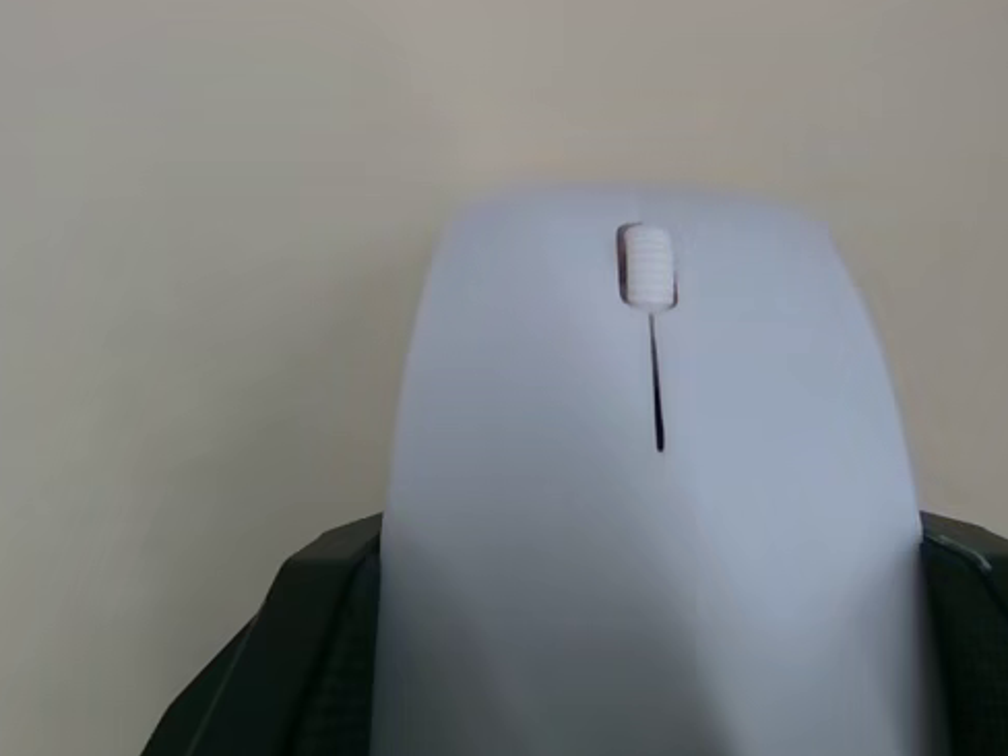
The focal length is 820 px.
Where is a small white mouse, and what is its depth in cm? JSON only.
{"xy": [657, 719], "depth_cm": 7.2}
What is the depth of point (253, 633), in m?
0.070
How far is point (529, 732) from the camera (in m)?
0.073
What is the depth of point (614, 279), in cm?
9.5
